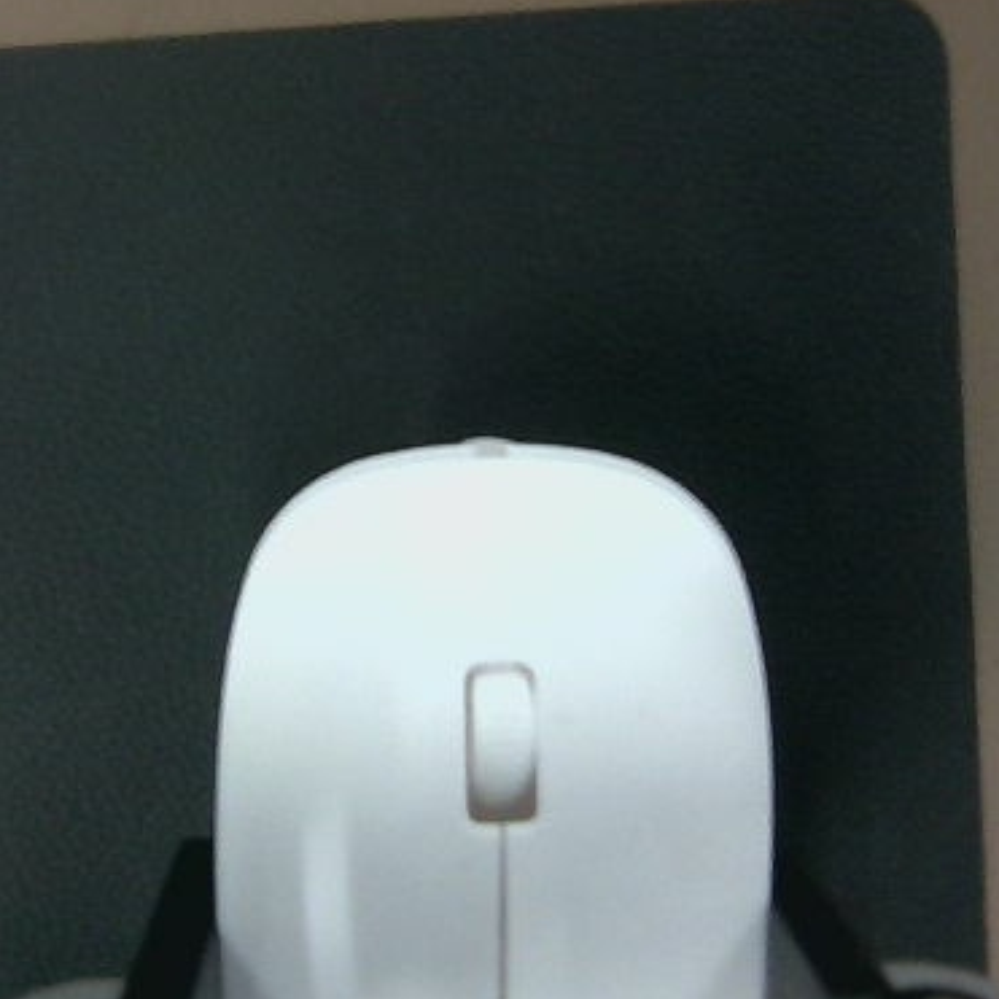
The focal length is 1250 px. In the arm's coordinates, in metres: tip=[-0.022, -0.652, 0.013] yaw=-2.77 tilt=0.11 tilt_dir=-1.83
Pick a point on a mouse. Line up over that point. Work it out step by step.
Mouse: at (496, 806)
Going straight down, the gripper lands at: (477, 895)
Error right in the image ≈ 0.000 m
Error up in the image ≈ 0.018 m
Image right, in the arm's axes = (cos(yaw), sin(yaw)) = (cos(-2.77), sin(-2.77)) = (-0.932, -0.363)
Image up, in the arm's axes = (-sin(yaw), cos(yaw)) = (0.363, -0.932)
Move = error right × image right + error up × image up = 0.000 × (-0.932, -0.363) + 0.018 × (0.363, -0.932) = (0.007, -0.017) m
New position = tip + move = (-0.022, -0.652) + (0.007, -0.017) = (-0.015, -0.669) m
Length of the move = √(0.007² + (-0.017)²) = 0.018 m
Lined up before the move (within 0.02 m)? 0.018 < 0.02, so yes
